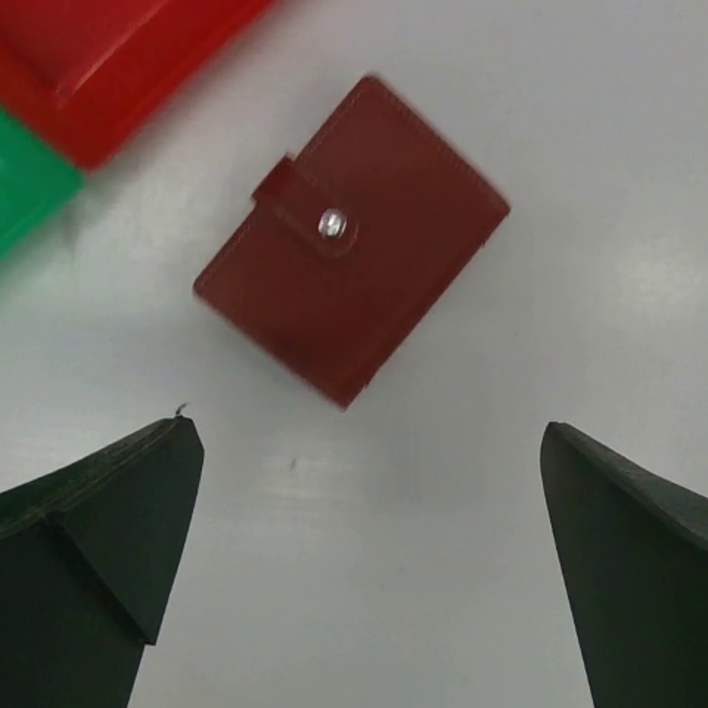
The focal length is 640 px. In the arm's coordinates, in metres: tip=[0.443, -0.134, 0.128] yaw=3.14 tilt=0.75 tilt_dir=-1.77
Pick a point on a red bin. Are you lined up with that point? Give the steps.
Red bin: pixel (81, 62)
Where the gripper would land if lowered straight down: (334, 366)
Gap right in the image: about -0.077 m
Gap up in the image: about 0.099 m
Image right, in the arm's axes = (cos(yaw), sin(yaw)) = (cos(3.14), sin(3.14)) = (-1.000, 0.002)
Image up, in the arm's axes = (-sin(yaw), cos(yaw)) = (-0.002, -1.000)
Move = gap right * image right + gap up * image up = -0.077 * (-1.000, 0.002) + 0.099 * (-0.002, -1.000) = (0.077, -0.099) m
Goal = tip + move = (0.443, -0.134) + (0.077, -0.099) = (0.520, -0.233) m
Length of the move = sqrt(0.077^2 + (-0.099)^2) = 0.125 m
Lined up (within 0.02 m)? 0.125 >= 0.02, so no
